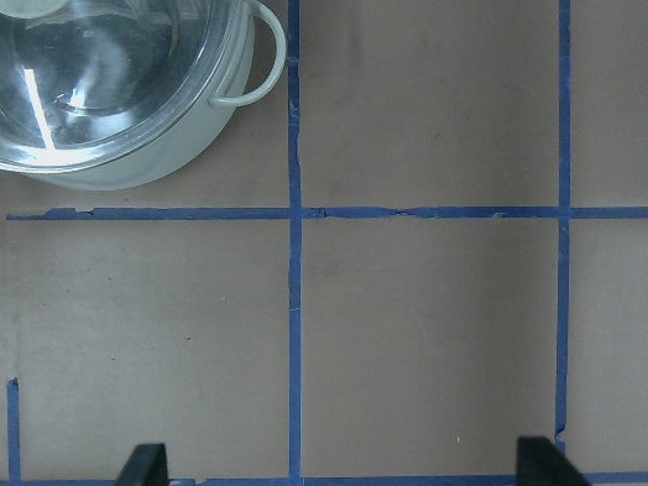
**Question:** up or down in the picture so the gripper points at the pot near (207, 134)
Options: up | down
**Answer:** up

**Question:** How far forward, along the gripper's axis, is the pot near (207, 134) from the tips of the jaws?
Options: 29.3 centimetres | 17.8 centimetres
**Answer:** 29.3 centimetres

**Question:** Measure the sideways offset of the pot near (207, 134) from the jaws.
Options: 8.0 centimetres to the left | 8.0 centimetres to the right
**Answer:** 8.0 centimetres to the left

